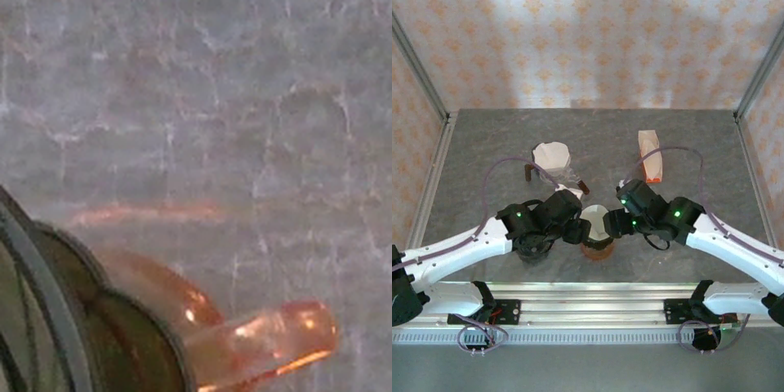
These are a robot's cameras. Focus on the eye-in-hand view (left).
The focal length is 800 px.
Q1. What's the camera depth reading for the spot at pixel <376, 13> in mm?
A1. 274 mm.

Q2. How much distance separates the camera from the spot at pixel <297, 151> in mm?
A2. It's 269 mm away.

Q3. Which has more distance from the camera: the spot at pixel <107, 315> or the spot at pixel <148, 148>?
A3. I think the spot at pixel <148, 148>.

